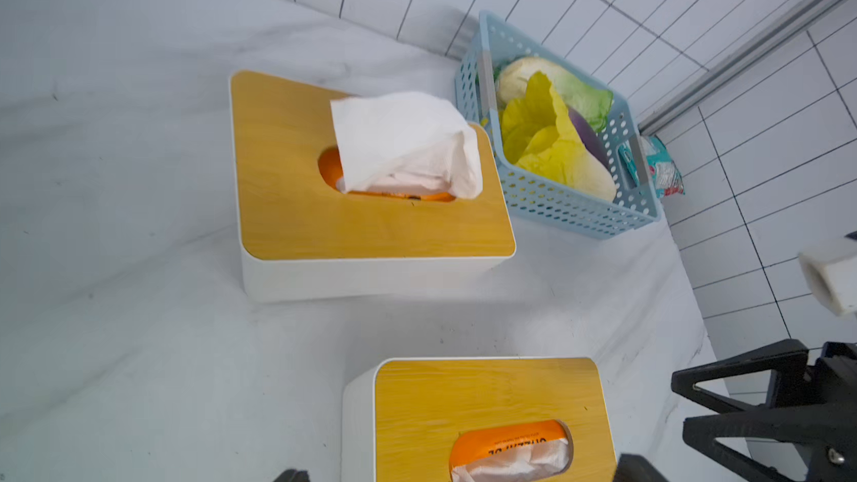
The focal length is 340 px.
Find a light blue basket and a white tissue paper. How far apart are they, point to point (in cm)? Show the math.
Light blue basket: pixel (541, 199), depth ≈ 41.3 cm
White tissue paper: pixel (408, 141), depth ≈ 21.2 cm
Offset across the image ≈ 13.9 cm
Depth offset = 41.3 - 21.2 = 20.1 cm
Straight-line distance = √(offset across the image² + depth offset²) = √(13.9² + 20.1²) = 24.4 cm
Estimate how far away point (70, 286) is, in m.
0.224
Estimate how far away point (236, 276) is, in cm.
27.4
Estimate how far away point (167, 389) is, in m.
0.233
